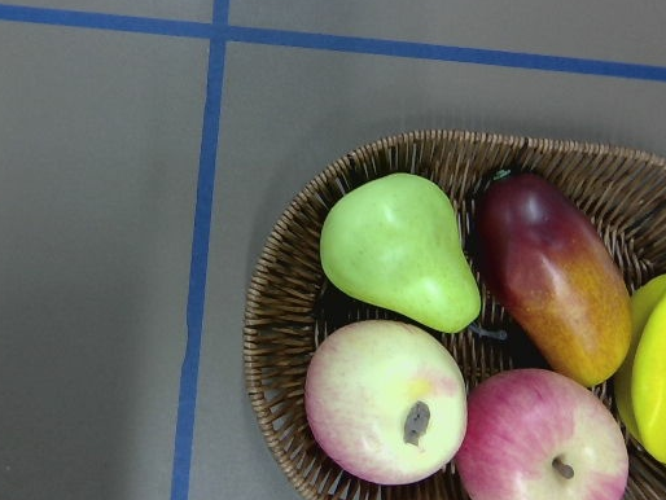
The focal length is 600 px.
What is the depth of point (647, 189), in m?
0.336
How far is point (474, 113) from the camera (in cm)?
38.3
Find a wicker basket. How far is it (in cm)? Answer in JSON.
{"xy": [630, 191], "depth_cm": 33.9}
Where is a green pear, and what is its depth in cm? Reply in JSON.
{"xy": [391, 245], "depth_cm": 29.9}
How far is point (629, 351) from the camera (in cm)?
31.1
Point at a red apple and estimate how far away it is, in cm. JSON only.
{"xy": [540, 442], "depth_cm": 27.9}
